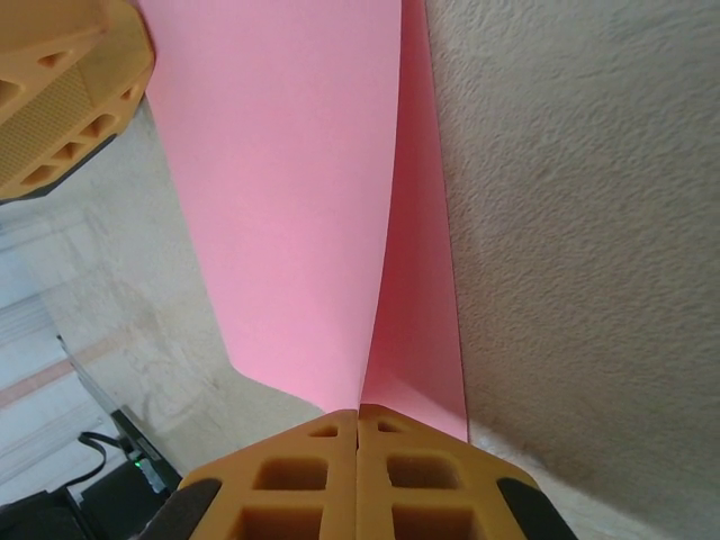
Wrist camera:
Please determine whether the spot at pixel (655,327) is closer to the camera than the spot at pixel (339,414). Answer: yes
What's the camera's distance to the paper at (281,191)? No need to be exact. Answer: 104 millimetres
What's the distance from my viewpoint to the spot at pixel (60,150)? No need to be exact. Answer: 125 millimetres
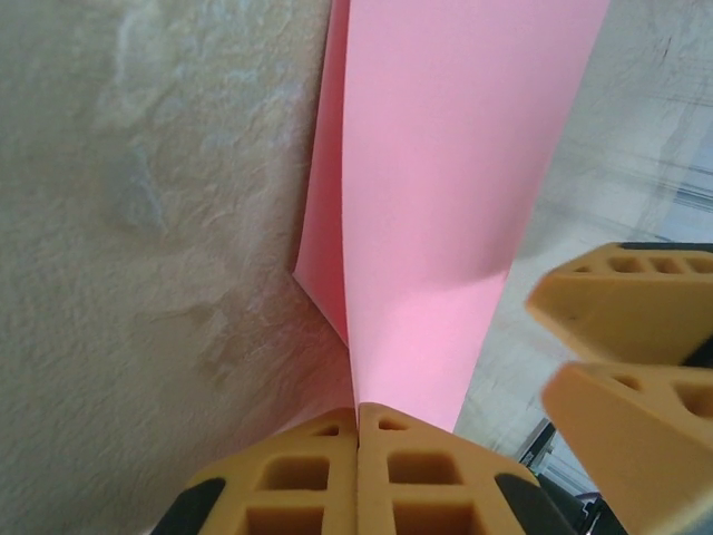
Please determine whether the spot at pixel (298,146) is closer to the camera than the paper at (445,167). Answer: yes
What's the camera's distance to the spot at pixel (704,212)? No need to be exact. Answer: 535 millimetres
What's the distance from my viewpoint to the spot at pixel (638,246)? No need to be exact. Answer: 150 millimetres
